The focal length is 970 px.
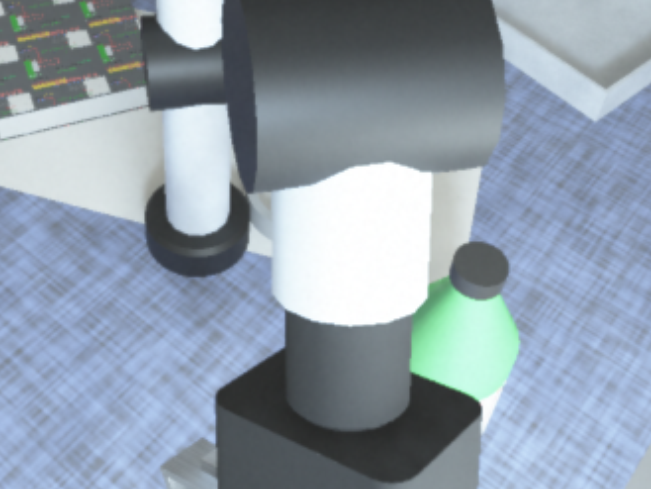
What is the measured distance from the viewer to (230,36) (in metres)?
0.285

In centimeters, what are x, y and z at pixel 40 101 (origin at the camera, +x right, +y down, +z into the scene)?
(-25.2, -12.5, 83.2)

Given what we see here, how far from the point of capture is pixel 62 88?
84.5 centimetres

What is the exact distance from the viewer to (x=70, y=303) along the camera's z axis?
2.439 feet

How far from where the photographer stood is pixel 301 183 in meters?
0.277

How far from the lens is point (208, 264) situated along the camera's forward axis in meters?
0.754

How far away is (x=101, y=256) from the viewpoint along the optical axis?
77.3cm

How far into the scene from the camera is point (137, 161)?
0.838 m

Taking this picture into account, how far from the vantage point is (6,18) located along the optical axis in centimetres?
89.6

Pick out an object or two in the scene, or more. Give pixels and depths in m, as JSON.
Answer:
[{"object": "book", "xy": [54, 38], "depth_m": 0.884}, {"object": "tray", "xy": [602, 16], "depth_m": 1.015}]

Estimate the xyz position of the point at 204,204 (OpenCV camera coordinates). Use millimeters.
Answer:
(-91, -30, 724)
